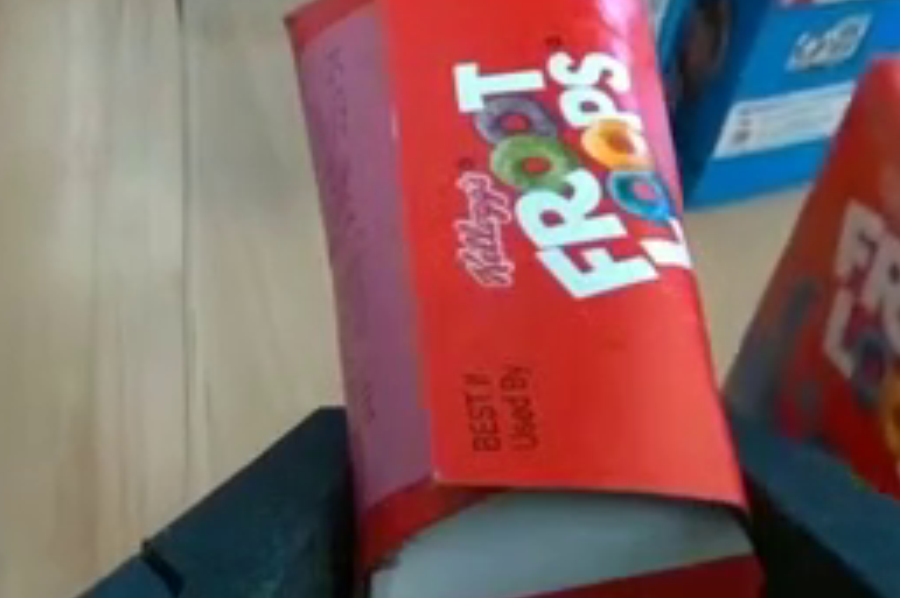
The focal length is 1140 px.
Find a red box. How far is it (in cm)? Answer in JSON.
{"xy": [541, 375], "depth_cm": 8.7}
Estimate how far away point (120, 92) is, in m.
0.502
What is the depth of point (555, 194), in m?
0.097
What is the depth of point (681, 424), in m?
0.085
